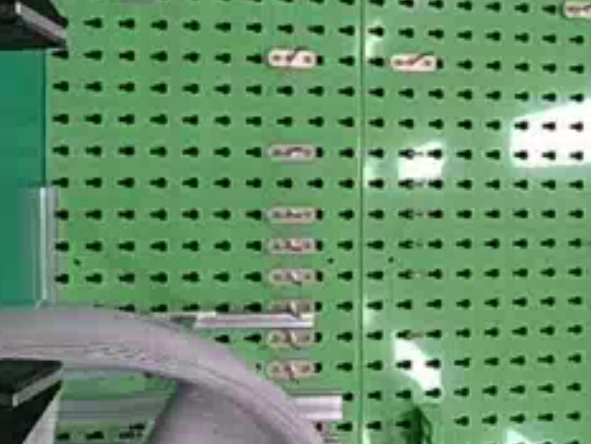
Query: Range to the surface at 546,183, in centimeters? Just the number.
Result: 92.2
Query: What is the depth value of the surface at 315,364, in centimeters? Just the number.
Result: 90.2
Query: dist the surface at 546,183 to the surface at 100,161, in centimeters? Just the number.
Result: 73.7
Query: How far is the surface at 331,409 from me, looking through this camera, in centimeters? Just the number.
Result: 46.9
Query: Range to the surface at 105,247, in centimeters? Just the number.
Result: 86.3
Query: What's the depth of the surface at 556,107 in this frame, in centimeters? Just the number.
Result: 91.1
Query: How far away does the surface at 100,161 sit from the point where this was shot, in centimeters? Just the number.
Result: 85.4
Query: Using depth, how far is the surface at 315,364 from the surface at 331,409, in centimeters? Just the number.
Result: 43.9
